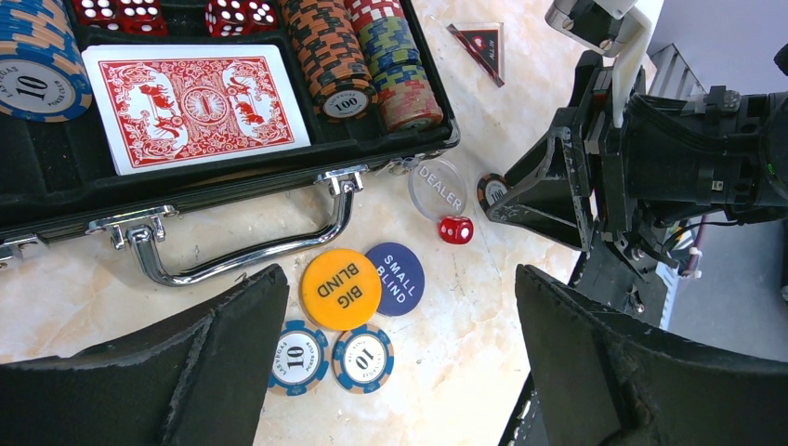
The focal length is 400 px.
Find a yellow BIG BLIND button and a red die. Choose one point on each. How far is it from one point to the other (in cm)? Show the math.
Yellow BIG BLIND button: at (340, 282), depth: about 23.9 cm
Red die: at (455, 228), depth: about 27.9 cm
Gap across the image: about 8.1 cm
Depth gap = 27.9 - 23.9 = 4.0 cm
Straight-line distance = sqrt(gap across the image^2 + depth gap^2) = sqrt(8.1^2 + 4.0^2) = 9.0 cm
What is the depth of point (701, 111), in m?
0.210
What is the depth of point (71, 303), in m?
0.178
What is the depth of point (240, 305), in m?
0.106
